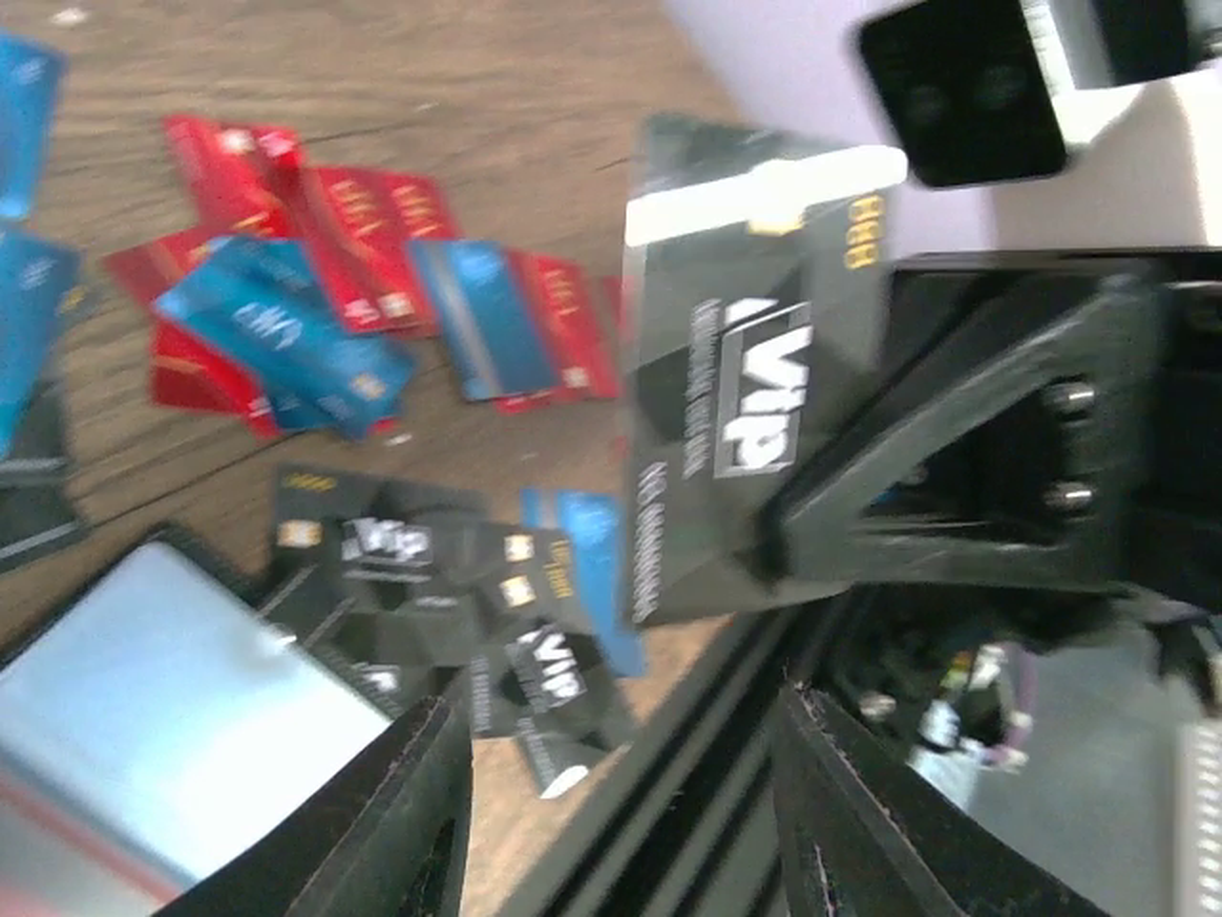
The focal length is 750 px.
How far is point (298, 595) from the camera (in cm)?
23.7
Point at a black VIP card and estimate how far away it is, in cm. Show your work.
Location: (757, 228)
Endpoints: (706, 616), (775, 132)
Apparent size = sqrt((775 - 706)**2 + (616 - 132)**2) = 489 px
Real size ~ 8.5 cm
Distance from the camera = focal length * real size / apparent size = 750 * 8.5 / 489 = 13.0 cm
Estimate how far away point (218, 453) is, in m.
0.258
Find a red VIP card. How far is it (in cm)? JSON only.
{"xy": [554, 281], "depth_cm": 40.0}
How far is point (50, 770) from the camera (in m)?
0.190
